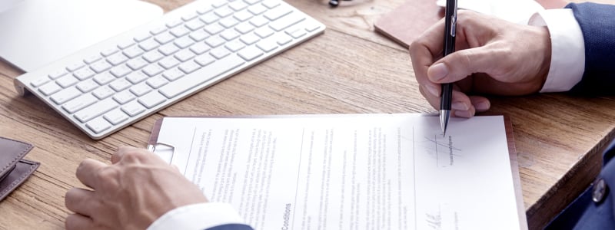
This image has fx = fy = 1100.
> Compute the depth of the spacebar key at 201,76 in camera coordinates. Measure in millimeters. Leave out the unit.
1022
